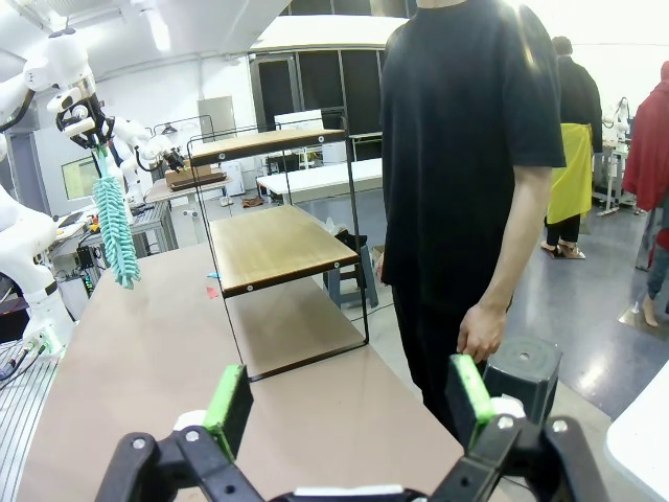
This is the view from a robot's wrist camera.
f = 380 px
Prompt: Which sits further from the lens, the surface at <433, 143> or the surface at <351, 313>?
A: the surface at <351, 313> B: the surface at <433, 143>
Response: A

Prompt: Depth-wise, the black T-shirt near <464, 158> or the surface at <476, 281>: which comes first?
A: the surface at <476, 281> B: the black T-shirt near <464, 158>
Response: B

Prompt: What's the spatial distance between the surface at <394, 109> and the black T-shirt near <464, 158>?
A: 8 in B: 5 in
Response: A

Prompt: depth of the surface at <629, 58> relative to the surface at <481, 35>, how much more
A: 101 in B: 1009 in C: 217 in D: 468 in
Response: A

